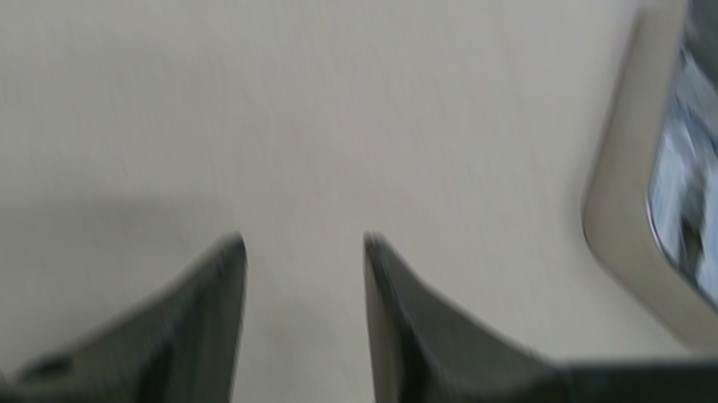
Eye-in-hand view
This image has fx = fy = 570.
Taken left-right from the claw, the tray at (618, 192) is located 169 mm right.
